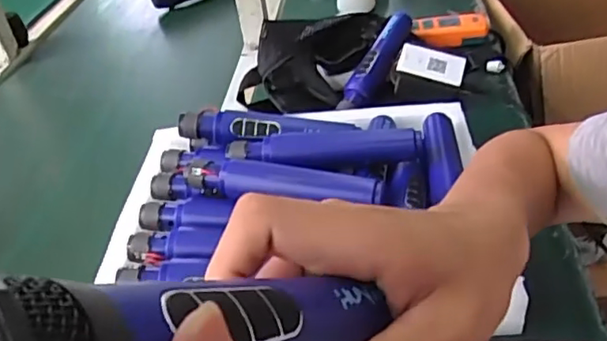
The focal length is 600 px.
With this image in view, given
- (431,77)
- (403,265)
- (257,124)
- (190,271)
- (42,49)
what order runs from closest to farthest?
(403,265)
(190,271)
(257,124)
(431,77)
(42,49)

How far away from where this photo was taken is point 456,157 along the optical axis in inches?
22.36

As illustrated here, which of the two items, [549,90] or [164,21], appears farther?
[164,21]

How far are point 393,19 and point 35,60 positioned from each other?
2.151 ft

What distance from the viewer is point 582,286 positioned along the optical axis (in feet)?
1.682

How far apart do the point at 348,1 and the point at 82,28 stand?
0.544 m

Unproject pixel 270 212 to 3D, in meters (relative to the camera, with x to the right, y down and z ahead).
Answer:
(-0.011, 0.014, 0.201)

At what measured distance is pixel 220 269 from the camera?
198 mm

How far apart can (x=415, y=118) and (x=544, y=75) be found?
30.8cm

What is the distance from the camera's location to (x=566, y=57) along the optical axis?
850mm

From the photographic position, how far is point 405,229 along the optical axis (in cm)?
21.5

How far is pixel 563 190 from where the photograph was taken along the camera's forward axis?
410 mm

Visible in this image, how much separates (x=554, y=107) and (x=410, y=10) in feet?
1.110

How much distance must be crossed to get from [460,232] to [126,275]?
34.2cm

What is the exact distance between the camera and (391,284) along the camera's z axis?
0.205m

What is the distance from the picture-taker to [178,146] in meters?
0.659

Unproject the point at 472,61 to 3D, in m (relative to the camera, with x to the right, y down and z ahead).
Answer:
(0.234, -0.151, 0.830)

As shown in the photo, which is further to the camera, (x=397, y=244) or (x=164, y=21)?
(x=164, y=21)

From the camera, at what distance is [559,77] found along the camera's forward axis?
862 mm

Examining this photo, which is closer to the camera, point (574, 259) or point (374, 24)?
point (574, 259)

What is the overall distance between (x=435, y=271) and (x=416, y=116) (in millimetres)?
476

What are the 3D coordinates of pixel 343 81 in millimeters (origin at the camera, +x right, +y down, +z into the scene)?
(54, -120, 807)

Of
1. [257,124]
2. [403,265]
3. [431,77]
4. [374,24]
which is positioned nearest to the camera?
[403,265]
